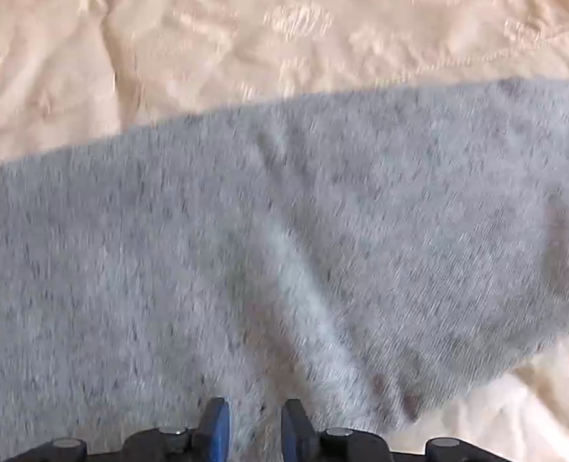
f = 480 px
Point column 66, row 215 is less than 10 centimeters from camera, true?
Nope.
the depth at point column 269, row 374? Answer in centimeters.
About 18.5 centimeters.
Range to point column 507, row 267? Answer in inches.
About 8.6 inches.
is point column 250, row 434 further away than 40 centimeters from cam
Nope.
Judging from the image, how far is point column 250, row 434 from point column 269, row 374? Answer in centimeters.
About 2.5 centimeters.
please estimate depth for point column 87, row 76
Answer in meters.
About 0.268 meters.
